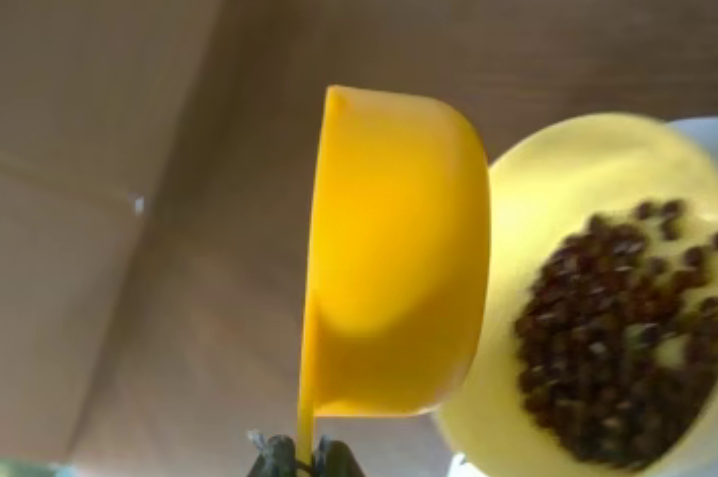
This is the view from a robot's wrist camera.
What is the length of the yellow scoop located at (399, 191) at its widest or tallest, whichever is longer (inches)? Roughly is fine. 2 inches
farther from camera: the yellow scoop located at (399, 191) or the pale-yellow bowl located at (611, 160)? the pale-yellow bowl
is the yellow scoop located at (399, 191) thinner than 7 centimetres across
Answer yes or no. yes
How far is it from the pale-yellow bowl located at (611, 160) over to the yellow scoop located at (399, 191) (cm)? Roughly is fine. 14 centimetres
